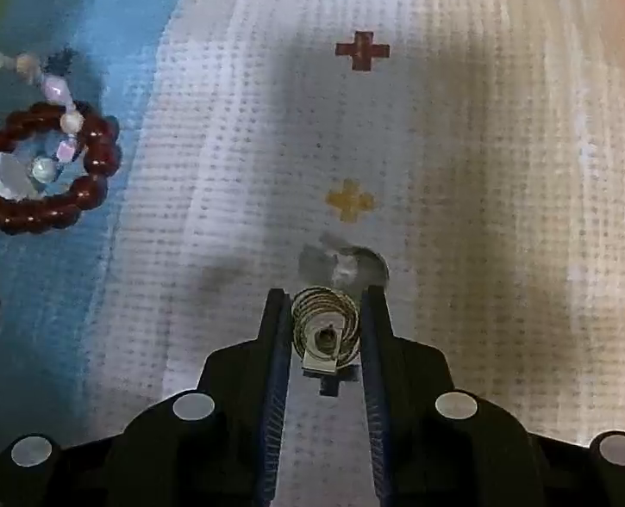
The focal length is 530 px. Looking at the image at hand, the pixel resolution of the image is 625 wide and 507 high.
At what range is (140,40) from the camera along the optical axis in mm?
211

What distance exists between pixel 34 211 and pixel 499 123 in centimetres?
18.4

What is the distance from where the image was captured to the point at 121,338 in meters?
0.177

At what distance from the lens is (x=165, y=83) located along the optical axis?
0.661 feet

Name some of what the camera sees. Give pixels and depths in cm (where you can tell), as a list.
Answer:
- coiled gold wire ring [327, 312]
- striped woven bedspread [594, 50]: 17.7 cm
- pastel stone-bead bracelet [51, 102]
- glossy dark-red round-bead bracelet [53, 212]

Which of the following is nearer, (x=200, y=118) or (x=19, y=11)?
(x=200, y=118)

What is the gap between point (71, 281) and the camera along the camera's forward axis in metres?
0.186

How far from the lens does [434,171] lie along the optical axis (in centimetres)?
17.7

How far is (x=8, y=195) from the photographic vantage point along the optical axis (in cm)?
19.8

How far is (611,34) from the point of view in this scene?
0.178 meters

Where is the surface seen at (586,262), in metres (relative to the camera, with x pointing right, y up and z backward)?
(0.091, -0.005, -0.161)

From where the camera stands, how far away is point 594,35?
17.9 centimetres

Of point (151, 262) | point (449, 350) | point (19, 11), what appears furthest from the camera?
point (19, 11)

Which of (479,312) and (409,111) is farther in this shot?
(409,111)

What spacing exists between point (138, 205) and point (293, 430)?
9.7cm

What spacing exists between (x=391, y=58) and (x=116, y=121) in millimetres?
112

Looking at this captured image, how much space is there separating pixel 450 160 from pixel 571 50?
2.76 inches

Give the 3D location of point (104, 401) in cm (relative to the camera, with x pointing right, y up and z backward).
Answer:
(-7.2, -5.4, -17.2)
